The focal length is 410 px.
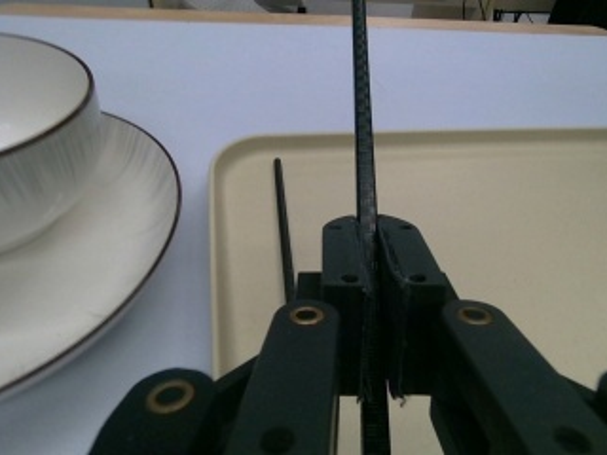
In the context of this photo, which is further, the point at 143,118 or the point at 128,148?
the point at 143,118

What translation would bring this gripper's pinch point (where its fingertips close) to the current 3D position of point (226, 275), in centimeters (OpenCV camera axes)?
(-5.1, 1.5, 8.2)

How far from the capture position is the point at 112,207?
0.214 meters

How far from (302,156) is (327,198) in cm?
4.1

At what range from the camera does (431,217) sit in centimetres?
23.4

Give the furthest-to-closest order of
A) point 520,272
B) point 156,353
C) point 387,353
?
1. point 520,272
2. point 156,353
3. point 387,353

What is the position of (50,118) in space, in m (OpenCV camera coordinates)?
(-0.123, -0.053, 0.207)

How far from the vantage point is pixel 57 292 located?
0.179m

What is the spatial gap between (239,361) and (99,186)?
12.3 centimetres

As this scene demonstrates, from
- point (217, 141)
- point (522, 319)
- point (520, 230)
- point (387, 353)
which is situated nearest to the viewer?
point (387, 353)

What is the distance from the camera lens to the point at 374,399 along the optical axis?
0.083m

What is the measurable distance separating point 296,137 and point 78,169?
5.17 inches

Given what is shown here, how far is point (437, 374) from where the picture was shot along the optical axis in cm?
7.7

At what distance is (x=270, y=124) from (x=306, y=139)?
4.1cm

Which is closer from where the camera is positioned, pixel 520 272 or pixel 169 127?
pixel 520 272

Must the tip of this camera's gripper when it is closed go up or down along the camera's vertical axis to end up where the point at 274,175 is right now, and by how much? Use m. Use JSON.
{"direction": "up", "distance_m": 0.039}

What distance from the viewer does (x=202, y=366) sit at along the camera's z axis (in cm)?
16.7

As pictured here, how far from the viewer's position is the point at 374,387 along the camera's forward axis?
84 millimetres

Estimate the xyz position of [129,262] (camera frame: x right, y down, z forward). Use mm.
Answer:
(-78, 16, 189)

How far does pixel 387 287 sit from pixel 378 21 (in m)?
0.503

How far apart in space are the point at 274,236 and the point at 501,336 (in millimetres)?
159

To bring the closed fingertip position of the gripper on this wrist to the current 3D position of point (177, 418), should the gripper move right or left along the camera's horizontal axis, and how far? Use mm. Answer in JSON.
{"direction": "left", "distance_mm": 32}

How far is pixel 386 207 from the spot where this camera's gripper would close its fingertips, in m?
0.131

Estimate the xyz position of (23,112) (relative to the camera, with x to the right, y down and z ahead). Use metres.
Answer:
(-0.137, -0.056, 0.207)

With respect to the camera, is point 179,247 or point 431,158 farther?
point 431,158

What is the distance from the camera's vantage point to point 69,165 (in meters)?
0.164

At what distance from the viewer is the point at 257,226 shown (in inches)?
8.63
